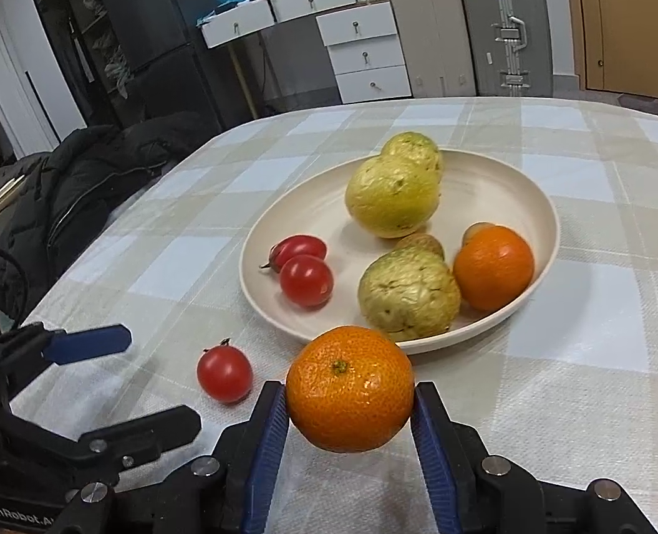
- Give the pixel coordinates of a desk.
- (642, 399)
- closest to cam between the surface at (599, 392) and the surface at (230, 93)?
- It's the surface at (599, 392).
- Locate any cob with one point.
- I'd need a view that shows the cob, and this one doesn't.
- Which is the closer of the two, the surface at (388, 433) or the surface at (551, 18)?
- The surface at (388, 433) is nearer the lens.
